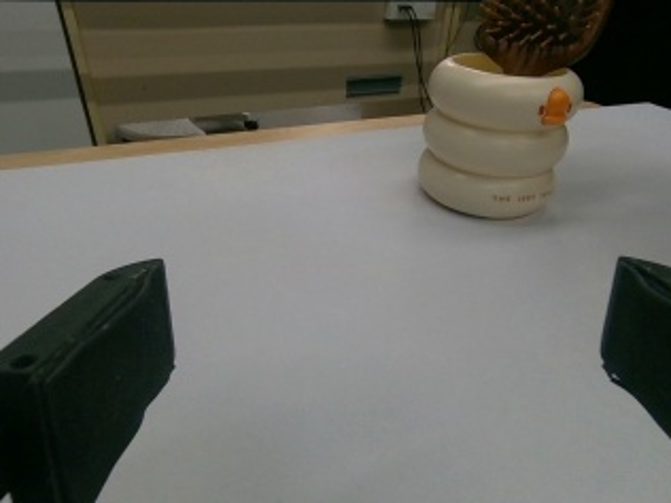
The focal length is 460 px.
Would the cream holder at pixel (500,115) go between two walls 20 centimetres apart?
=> yes
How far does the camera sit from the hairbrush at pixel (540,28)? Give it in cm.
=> 30.3
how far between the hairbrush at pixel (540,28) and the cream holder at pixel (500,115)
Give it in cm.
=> 7.3
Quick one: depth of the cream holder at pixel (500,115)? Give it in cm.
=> 28.7
